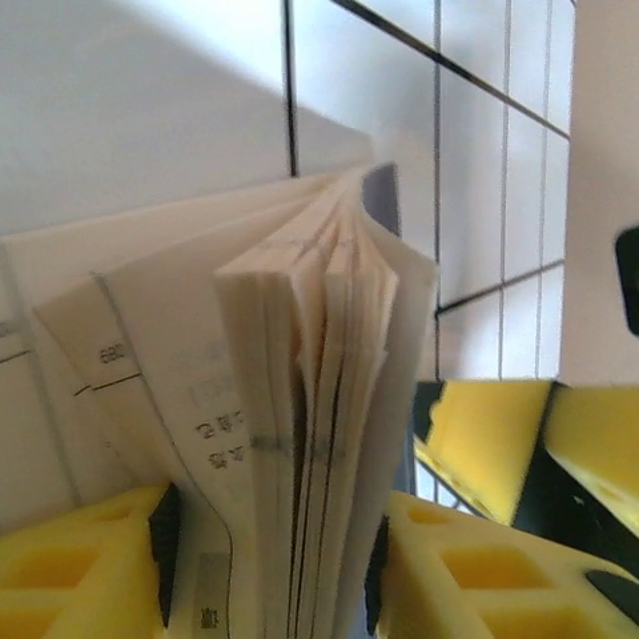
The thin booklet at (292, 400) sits 3.1 centimeters from the gripper's fingertips.
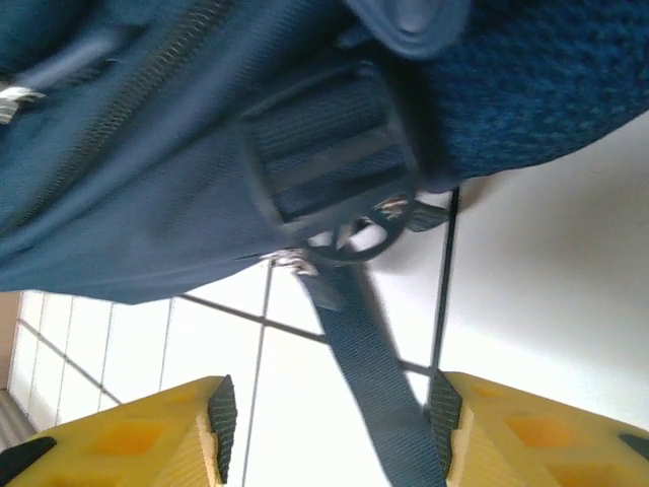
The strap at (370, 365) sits 7.9 centimeters from the gripper's fingertips.
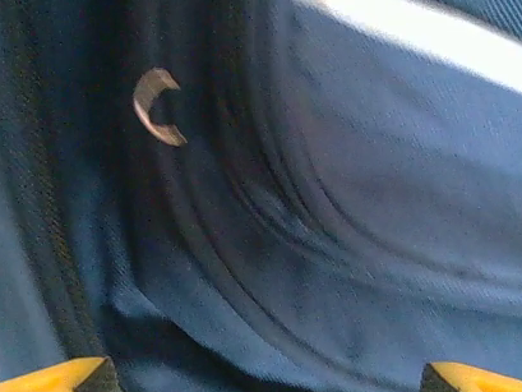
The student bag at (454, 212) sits 6.3 centimeters from the gripper's fingertips.
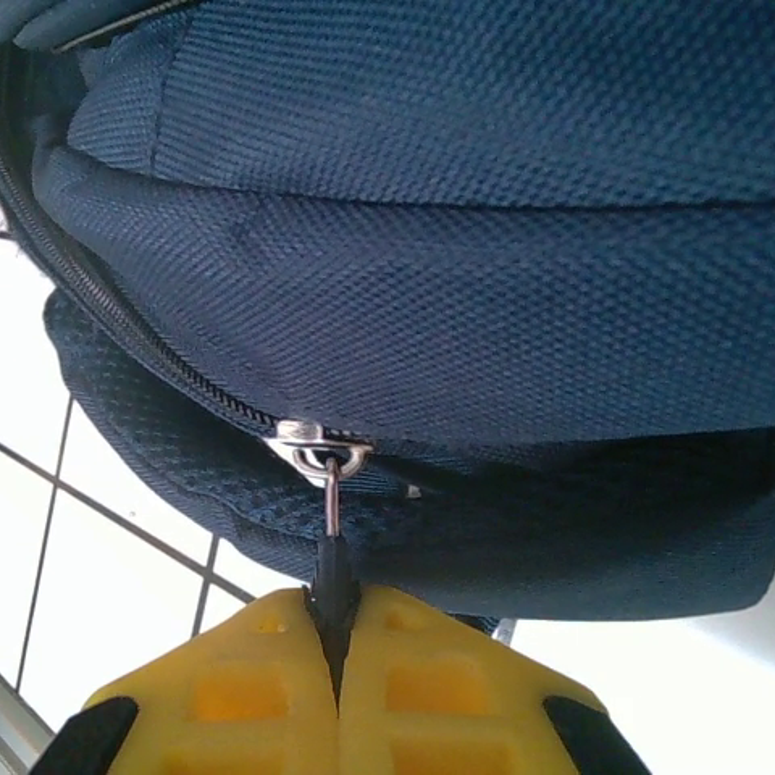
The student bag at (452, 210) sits 6.1 centimeters from the gripper's fingertips.
